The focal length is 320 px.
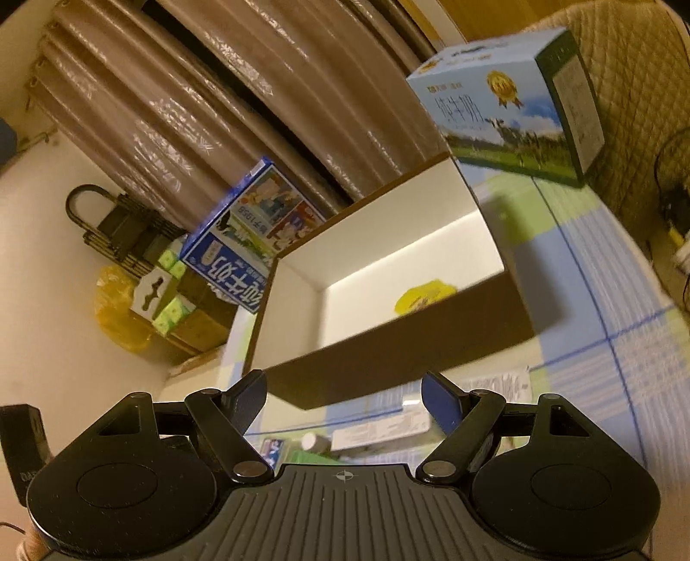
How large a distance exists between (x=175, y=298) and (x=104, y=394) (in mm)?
836

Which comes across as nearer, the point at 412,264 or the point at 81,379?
the point at 412,264

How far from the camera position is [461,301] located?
26.4cm

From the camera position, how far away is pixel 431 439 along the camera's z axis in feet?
1.012

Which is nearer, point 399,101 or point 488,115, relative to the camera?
point 488,115

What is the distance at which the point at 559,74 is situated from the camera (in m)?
0.250

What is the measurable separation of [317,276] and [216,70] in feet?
4.333

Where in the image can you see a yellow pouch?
[425, 296]

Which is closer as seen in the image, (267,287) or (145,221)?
(267,287)

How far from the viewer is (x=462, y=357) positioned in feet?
1.097

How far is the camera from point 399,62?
41.28 inches

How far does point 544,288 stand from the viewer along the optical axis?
1.069 feet

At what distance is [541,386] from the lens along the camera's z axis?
271 mm

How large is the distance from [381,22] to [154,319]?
1.607 meters

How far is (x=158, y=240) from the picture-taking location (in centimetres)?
186.8

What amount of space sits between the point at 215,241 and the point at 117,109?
1.477 m

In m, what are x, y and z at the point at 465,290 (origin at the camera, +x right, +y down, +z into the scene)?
(0.099, -0.007, 0.255)

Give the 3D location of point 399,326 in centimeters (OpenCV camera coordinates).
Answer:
(4.9, 2.5, 29.2)
